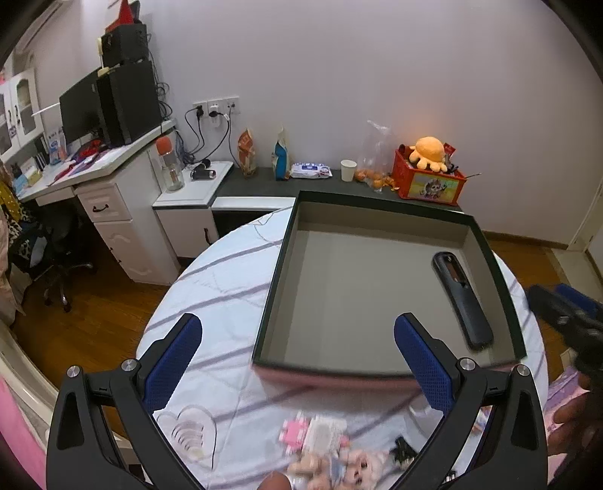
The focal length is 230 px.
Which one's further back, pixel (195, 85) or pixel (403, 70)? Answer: Pixel (195, 85).
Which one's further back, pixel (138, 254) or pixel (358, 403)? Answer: Pixel (138, 254).
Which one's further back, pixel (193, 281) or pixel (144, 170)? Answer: Pixel (144, 170).
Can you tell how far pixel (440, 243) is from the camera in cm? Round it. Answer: About 32 cm.
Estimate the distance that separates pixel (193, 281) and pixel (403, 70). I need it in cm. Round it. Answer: About 112 cm.
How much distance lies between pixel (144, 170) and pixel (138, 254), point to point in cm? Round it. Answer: About 40 cm.
